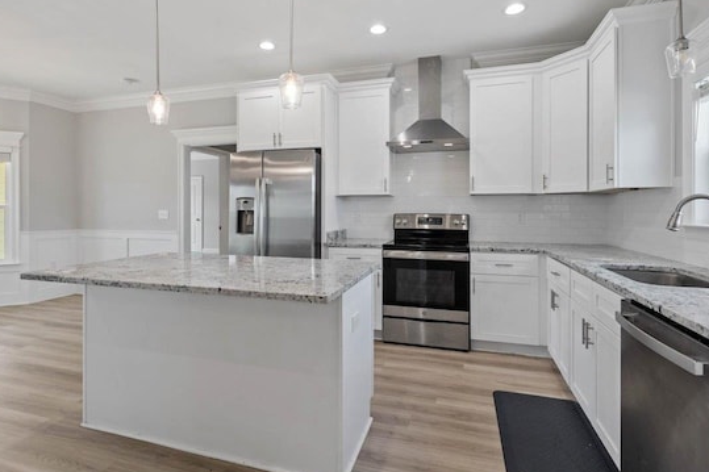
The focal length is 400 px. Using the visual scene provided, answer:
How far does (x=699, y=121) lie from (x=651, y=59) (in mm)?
560

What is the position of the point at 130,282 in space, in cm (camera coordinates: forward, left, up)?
(178, 101, -21)

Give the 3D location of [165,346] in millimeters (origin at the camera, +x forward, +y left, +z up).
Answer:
(2092, 997, -578)

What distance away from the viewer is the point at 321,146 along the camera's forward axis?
153 inches

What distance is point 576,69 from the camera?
322 cm

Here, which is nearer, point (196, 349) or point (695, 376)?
point (695, 376)

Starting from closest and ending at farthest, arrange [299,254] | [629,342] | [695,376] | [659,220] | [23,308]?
[695,376]
[629,342]
[659,220]
[299,254]
[23,308]

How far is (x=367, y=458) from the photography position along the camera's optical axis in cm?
207

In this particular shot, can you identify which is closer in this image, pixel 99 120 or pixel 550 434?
pixel 550 434

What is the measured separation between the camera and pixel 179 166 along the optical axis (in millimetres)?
5123

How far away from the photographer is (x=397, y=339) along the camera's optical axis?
3.76m

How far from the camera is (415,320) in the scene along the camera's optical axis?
3.70m

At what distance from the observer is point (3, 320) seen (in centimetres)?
442

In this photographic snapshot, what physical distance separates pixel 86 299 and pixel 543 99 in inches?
147

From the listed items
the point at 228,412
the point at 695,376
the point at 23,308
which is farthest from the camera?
the point at 23,308

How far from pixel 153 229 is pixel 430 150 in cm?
379

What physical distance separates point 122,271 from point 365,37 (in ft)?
9.11

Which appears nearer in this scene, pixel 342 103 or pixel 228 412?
pixel 228 412

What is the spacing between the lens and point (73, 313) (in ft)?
15.6

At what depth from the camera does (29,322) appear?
4.34 metres

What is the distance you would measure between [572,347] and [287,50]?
3456mm

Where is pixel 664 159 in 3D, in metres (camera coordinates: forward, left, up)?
(2.65, -1.99, 0.49)

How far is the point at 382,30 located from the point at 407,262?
2026 mm
